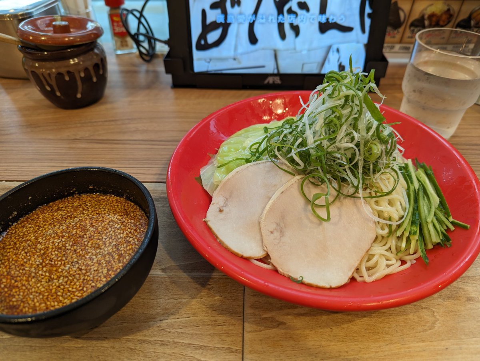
1. How far from the camera would you say the jar lid at (x=59, y=30) is? I need it in cm. Answer in JSON.
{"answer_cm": 47}
2. Tell me if the spot at pixel (x=281, y=39) is farther away than the cucumber strip at (x=410, y=210). Answer in JSON.
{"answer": true}
3. Give me the direct distance from the jar lid at (x=59, y=30) to the cucumber strip at (x=410, y=210). I need it in cm. Answer in JSON.
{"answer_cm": 42}
4. camera to the chashu pork slice at (x=316, y=235) distance pls
I need it in cm. Answer in JSON.
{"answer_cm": 33}
5. How much distance separates the camera from the spot at pixel (x=454, y=115)? I need it in cm. Answer in JSON.
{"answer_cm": 47}
